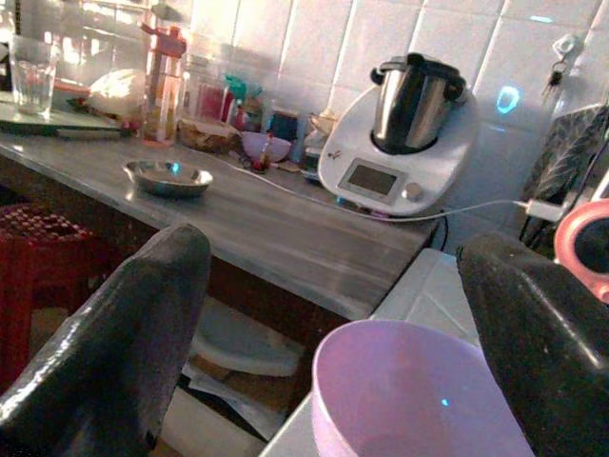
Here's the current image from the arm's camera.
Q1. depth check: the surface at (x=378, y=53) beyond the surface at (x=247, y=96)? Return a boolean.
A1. False

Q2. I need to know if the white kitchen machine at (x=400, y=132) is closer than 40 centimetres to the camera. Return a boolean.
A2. False

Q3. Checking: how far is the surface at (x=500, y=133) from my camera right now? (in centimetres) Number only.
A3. 88.8

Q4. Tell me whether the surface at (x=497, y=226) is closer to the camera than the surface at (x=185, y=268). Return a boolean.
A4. False

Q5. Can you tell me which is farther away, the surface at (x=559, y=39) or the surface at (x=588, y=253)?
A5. surface at (x=559, y=39)

